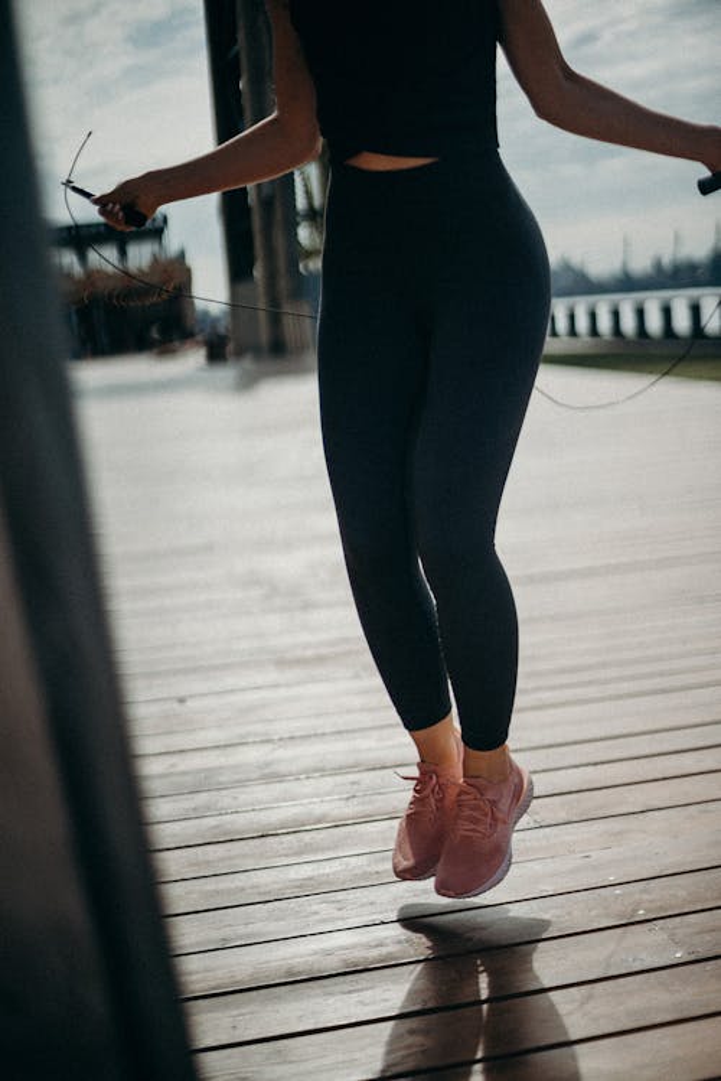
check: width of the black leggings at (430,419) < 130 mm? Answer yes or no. No.
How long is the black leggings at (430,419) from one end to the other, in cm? 82.0
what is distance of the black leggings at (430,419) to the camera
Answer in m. 2.316
